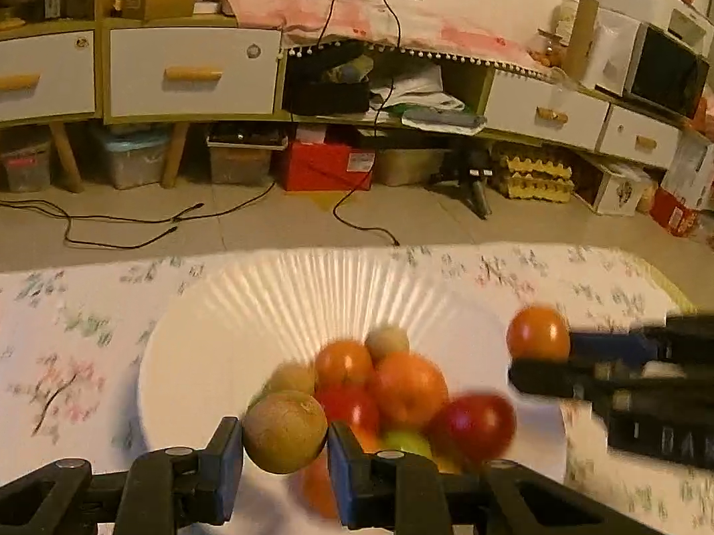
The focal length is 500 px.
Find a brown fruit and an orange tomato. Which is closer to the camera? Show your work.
Brown fruit: pixel (285, 428), depth ~ 14.2 cm
Orange tomato: pixel (407, 386), depth ~ 23.1 cm
Comparison: 14.2 < 23.1
Closer to the camera: brown fruit
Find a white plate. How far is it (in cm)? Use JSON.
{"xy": [270, 310], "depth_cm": 27.8}
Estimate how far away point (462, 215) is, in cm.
119.7
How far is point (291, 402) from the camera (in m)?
0.149
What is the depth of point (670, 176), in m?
1.371
